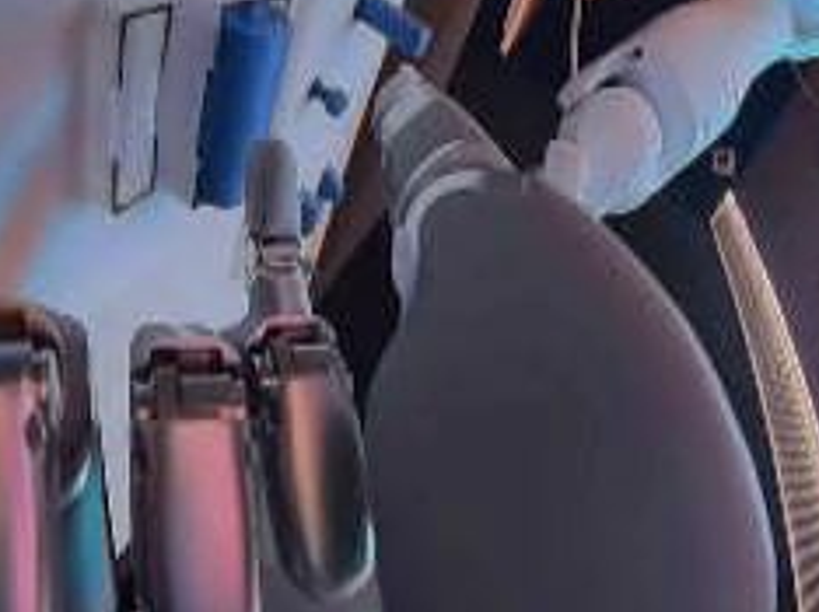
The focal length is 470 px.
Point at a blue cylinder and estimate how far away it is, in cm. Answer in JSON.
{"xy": [250, 54], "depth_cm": 13.9}
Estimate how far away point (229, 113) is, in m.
0.15
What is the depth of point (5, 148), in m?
0.10
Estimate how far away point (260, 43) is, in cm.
13.8
